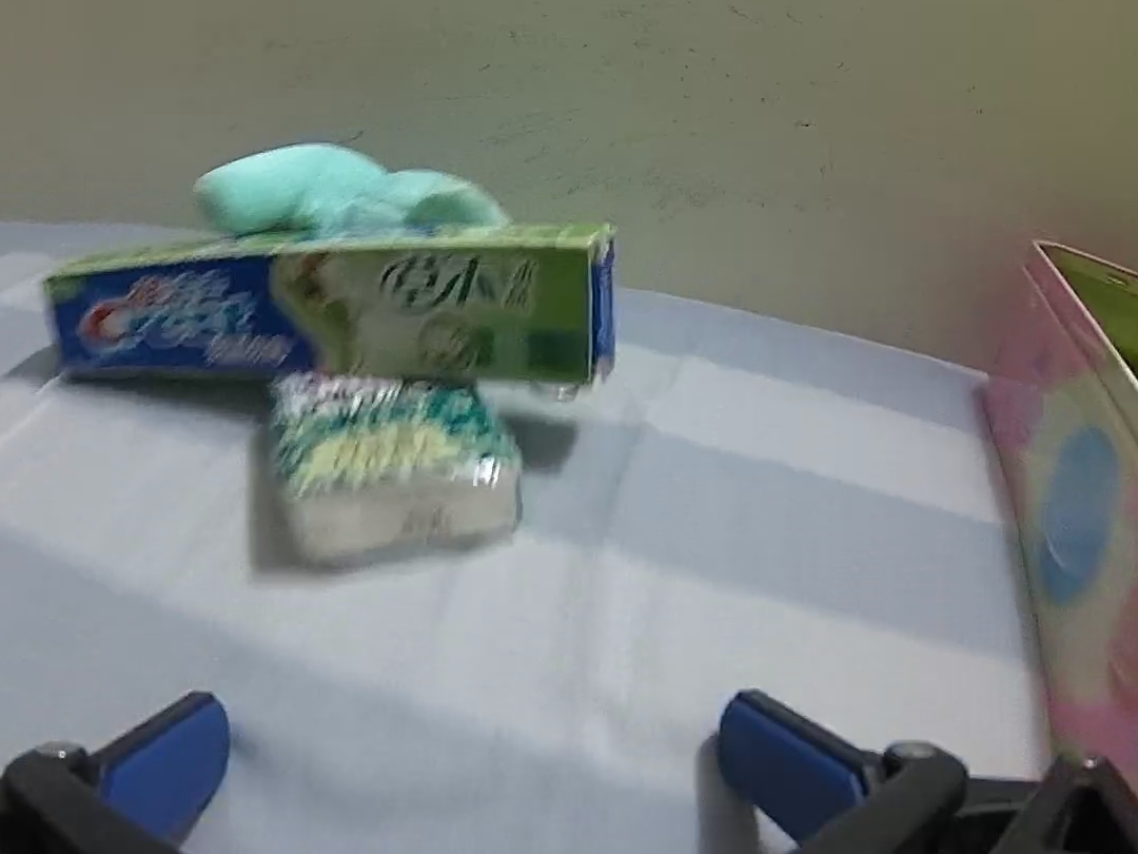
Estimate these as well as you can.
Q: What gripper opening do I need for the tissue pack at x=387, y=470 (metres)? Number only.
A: 0.057
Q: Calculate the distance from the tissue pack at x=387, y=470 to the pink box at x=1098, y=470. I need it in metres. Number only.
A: 0.180
